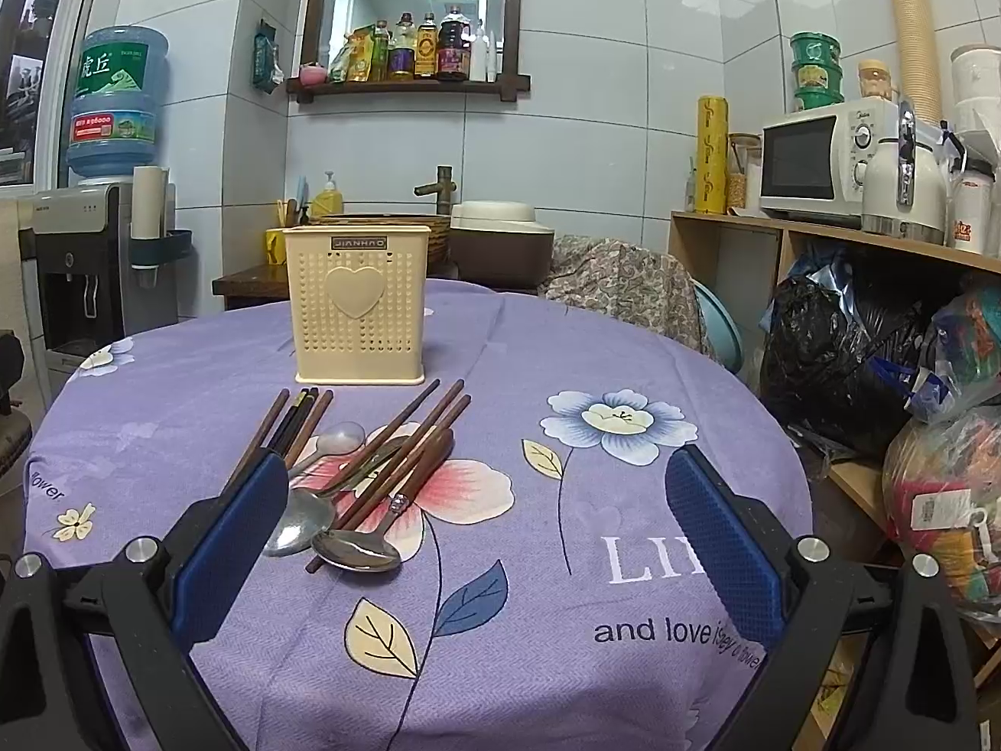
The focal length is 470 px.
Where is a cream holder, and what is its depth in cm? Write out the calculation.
Position in the image: (361, 303)
Endpoints: (290, 304), (423, 304)
Span in the image = 423 - 290 = 133 px
True span ≈ 13.1 cm
Distance from the camera = focal length · true span / span in the image = 470 · 13.1 / 133 = 46.3 cm
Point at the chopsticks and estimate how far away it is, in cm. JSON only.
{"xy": [410, 448], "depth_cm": 34.7}
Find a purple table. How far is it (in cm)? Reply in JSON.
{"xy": [552, 701], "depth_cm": 14.3}
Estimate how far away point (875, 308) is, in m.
0.601
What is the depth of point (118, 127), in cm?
81.5
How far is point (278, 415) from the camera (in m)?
0.385
